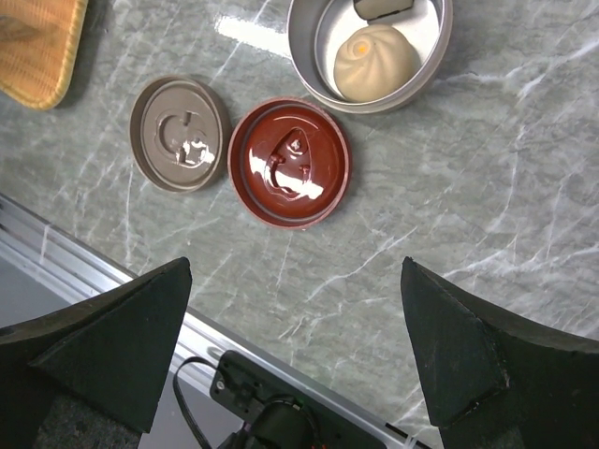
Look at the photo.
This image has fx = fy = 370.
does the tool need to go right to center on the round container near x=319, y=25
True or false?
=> true
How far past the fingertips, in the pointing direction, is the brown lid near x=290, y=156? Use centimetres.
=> roughly 18.3 centimetres
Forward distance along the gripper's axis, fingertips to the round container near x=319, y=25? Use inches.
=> roughly 9.3 inches
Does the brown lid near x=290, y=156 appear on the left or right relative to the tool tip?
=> left
